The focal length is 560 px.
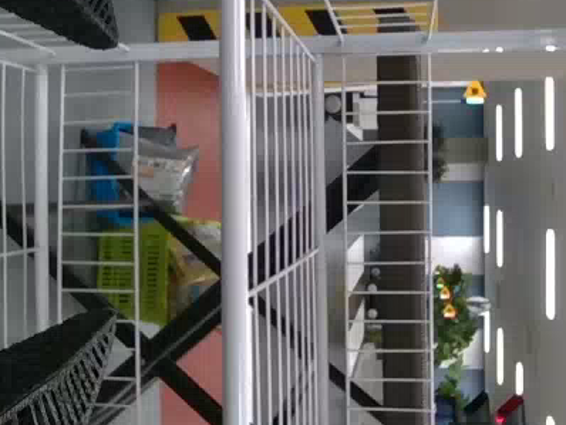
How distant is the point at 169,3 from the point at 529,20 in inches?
39.67

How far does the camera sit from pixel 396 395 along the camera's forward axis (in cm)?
50.0

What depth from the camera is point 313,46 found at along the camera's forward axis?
0.475 meters

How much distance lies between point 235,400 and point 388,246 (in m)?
0.266

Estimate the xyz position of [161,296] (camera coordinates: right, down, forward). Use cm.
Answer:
(-26.1, 18.0, 125.4)

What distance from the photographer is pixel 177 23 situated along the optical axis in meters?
1.625

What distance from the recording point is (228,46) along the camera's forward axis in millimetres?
249

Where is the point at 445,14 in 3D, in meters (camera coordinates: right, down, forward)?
(0.431, -0.525, 1.419)

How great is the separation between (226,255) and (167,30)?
1.522 m

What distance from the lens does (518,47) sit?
45.5 cm

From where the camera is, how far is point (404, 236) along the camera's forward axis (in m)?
0.489

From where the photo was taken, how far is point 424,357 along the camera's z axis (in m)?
0.491

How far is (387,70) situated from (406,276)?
0.605ft

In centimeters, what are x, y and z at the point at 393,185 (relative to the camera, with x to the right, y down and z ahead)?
(9.8, -2.4, 48.9)

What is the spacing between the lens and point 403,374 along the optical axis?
49.6 cm

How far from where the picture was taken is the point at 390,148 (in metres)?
0.487
